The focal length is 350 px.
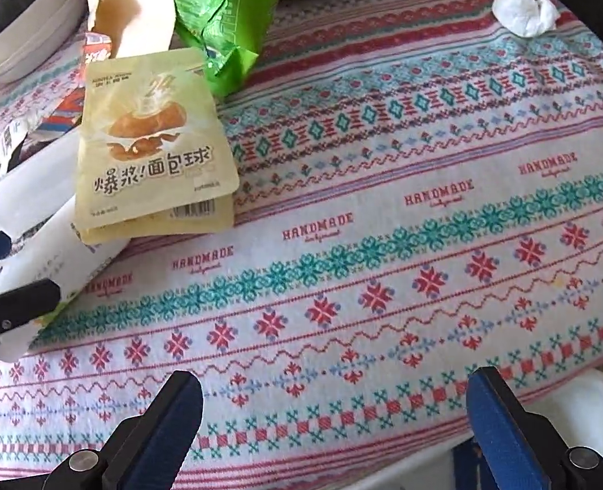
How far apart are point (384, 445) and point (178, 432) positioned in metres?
0.107

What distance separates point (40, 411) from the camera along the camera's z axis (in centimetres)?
19.2

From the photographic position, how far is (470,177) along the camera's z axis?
0.609 ft

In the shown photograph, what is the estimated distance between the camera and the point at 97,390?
189mm

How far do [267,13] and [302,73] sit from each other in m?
0.051

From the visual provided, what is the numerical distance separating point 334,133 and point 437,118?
59 mm

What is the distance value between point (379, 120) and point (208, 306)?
13.7 cm

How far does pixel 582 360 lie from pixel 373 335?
106 mm

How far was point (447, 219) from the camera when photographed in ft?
0.592

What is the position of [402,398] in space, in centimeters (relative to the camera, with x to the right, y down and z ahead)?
(4.4, 6.8, 15.8)

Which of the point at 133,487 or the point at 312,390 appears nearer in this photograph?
the point at 133,487

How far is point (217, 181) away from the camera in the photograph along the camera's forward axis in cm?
18.6

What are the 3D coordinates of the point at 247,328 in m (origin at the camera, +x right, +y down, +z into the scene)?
(-0.026, 0.040, 0.183)

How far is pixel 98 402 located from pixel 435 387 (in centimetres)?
18.1

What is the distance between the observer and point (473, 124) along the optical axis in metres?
0.195

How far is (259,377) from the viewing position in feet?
0.571

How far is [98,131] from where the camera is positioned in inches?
7.24

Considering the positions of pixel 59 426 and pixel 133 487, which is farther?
pixel 59 426

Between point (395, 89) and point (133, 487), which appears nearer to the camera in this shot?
point (133, 487)

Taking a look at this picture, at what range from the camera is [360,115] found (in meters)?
0.212

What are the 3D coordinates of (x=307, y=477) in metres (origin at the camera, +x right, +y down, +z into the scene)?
(0.001, 0.111, 0.162)
